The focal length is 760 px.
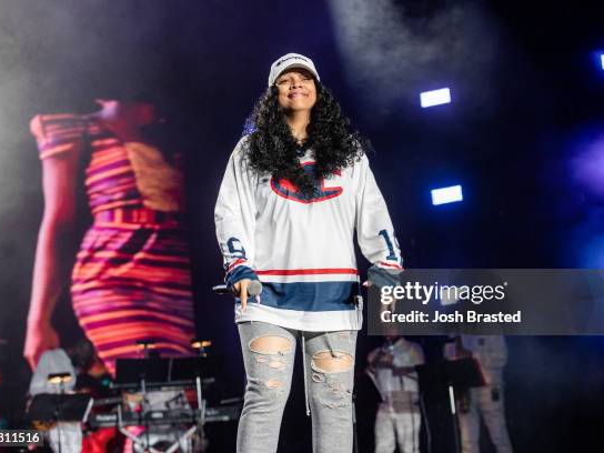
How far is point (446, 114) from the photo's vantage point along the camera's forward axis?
644 centimetres

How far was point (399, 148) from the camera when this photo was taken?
6.71 meters

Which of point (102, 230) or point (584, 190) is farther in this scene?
point (102, 230)

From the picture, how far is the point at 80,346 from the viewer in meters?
7.61

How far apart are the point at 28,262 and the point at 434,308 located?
15.0 feet

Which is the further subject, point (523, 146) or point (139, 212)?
point (139, 212)

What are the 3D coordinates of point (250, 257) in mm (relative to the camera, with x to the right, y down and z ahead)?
(-161, 95, 2374)

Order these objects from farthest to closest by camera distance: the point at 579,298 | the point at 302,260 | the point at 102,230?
the point at 102,230, the point at 579,298, the point at 302,260

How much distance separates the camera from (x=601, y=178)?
19.3ft

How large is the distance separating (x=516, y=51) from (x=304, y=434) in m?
3.77

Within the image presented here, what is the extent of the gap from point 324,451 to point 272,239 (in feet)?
2.17

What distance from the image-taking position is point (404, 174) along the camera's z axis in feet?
22.0

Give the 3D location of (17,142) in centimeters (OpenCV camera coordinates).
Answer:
(-284, -84, 759)

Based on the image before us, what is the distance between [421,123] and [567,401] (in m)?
2.63

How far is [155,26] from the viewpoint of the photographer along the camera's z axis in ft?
25.0

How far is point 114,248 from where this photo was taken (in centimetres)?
768

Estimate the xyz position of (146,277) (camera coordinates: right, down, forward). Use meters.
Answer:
(-1.56, 0.51, 7.62)

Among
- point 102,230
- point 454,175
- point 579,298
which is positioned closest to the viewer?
point 579,298

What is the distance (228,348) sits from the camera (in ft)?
24.9

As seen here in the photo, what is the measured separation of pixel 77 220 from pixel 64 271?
530 mm

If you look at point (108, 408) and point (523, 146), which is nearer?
point (523, 146)

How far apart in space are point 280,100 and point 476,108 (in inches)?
161

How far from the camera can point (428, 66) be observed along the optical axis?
255 inches
